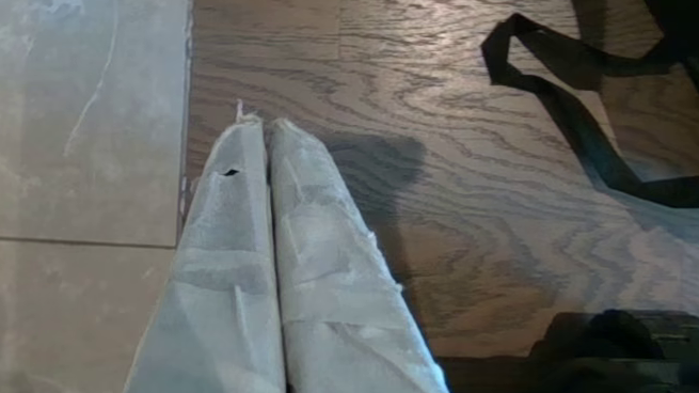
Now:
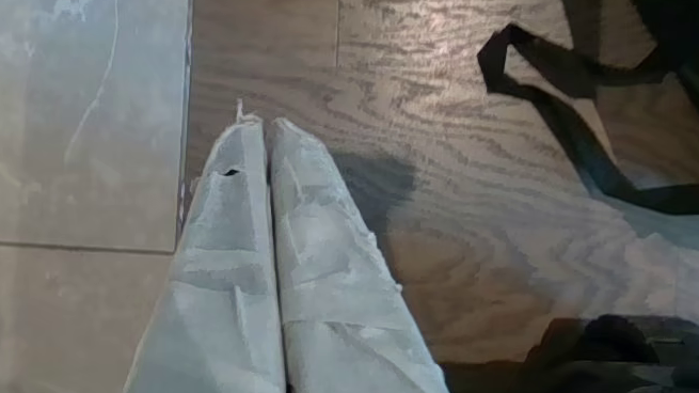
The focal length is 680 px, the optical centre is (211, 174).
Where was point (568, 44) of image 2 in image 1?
[573, 34]
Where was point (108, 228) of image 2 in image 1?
[108, 222]
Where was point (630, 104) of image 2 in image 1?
[635, 95]
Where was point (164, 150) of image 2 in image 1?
[165, 143]
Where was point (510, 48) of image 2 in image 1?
[514, 39]
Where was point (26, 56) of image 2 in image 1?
[24, 49]
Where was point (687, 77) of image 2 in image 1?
[695, 68]
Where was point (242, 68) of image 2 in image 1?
[243, 61]
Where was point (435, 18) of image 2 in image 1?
[438, 9]
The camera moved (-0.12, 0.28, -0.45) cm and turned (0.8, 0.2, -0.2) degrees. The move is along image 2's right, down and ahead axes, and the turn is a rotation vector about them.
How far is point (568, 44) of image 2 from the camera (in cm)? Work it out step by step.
Match in image 1: (573, 34)
Lens distortion: small
Without the rotation = (573, 34) rotated by (-0.8, -0.2, 0.2) degrees = (569, 45)
Disparity in x = 569 - 568 = 1 px, too small to triangulate
Estimated depth ~ 59.4 cm
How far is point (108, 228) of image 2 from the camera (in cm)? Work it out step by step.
Match in image 1: (108, 222)
Lens distortion: small
Without the rotation = (108, 222) rotated by (-0.8, -0.2, 0.2) degrees = (105, 231)
Disparity in x = 105 - 108 = -3 px, too small to triangulate
Estimated depth ~ 59.4 cm
